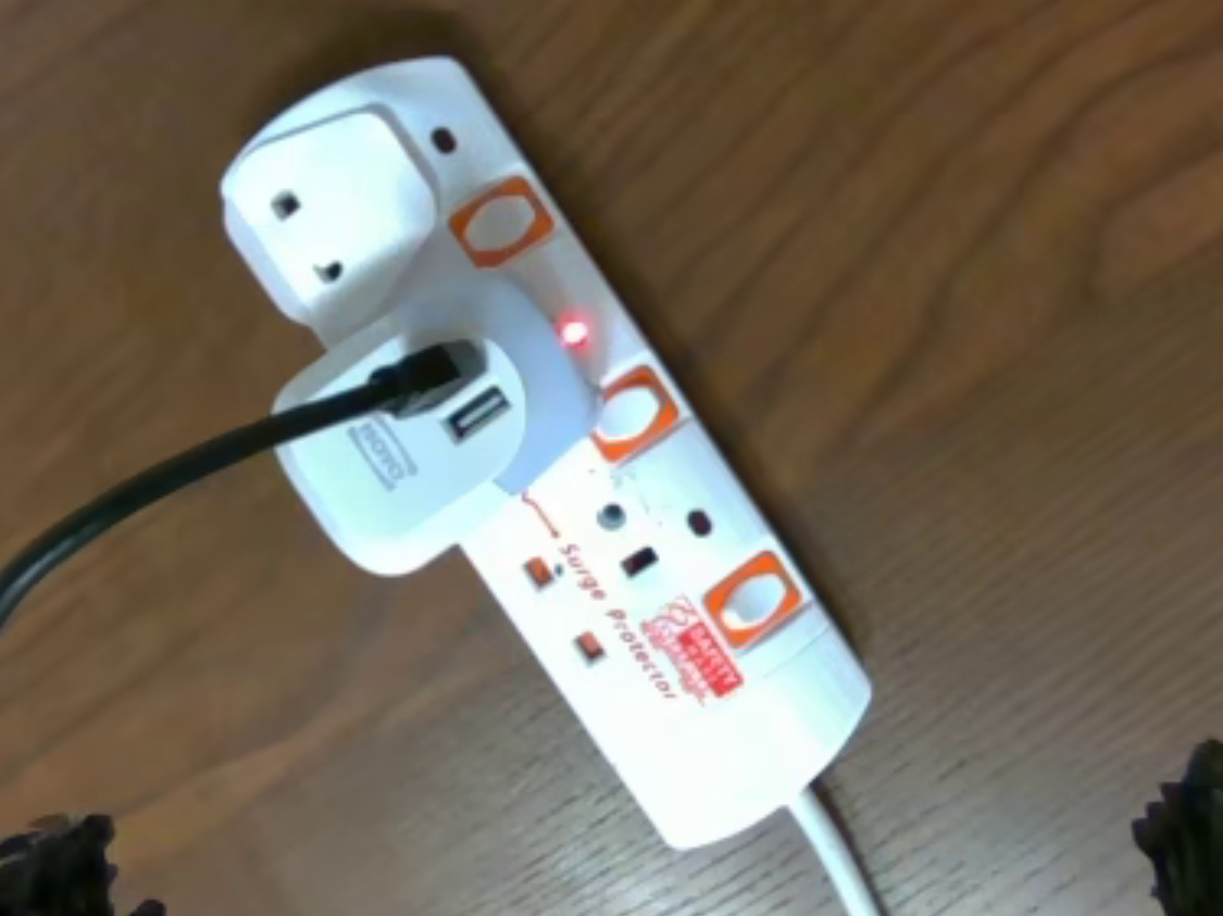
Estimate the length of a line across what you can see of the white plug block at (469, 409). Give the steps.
Actual span ≈ 20.7 cm
Endpoints: (276, 122), (749, 825)
Span in the image = √((749 − 276)² + (825 − 122)²) = 847 px
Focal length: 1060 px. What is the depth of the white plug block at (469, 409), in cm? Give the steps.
Depth = focal length × actual span / span in the image = 1060 × 20.7 / 847 = 25.9 cm
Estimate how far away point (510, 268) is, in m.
0.251
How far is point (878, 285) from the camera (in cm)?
26.9
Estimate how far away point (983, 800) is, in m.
0.284
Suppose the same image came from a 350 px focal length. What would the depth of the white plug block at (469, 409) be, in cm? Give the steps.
Depth = focal length × actual span / span in the image = 350 × 20.7 / 847 = 8.6 cm
